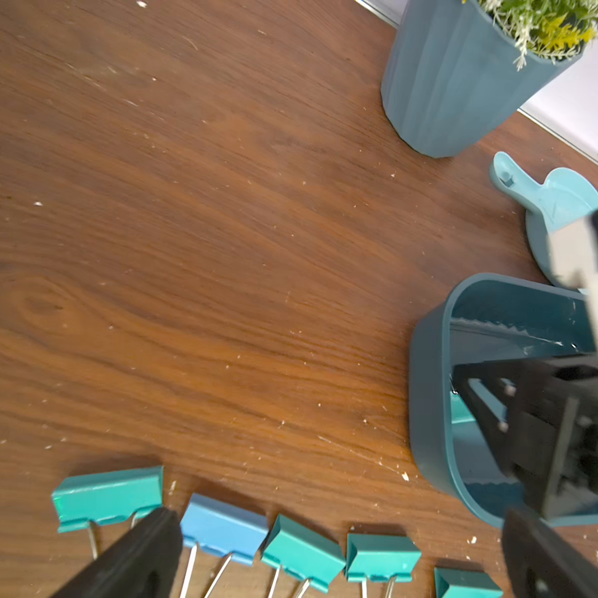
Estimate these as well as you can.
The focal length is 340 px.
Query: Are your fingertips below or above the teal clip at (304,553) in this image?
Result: above
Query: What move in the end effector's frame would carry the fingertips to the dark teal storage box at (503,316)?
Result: right 15.9 cm / down 5.5 cm / forward 22.1 cm
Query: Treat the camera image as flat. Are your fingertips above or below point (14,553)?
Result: above
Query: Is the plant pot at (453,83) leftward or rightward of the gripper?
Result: right
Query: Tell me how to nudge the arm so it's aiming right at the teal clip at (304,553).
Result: left 2.1 cm / down 14.0 cm
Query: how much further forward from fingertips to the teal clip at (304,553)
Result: 6.9 cm
